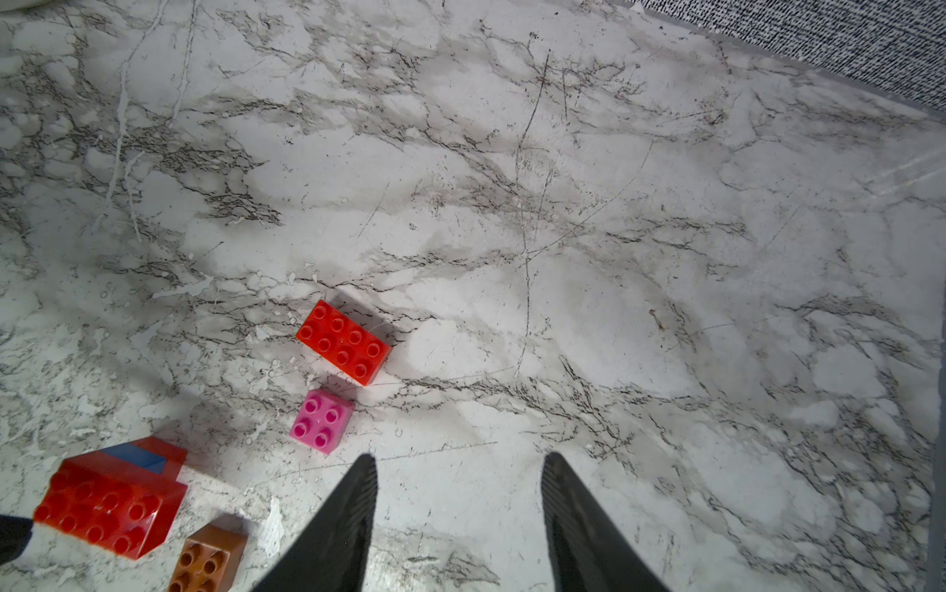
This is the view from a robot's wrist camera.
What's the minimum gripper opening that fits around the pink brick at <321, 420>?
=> 0.035 m
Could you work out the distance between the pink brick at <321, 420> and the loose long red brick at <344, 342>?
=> 0.053 m
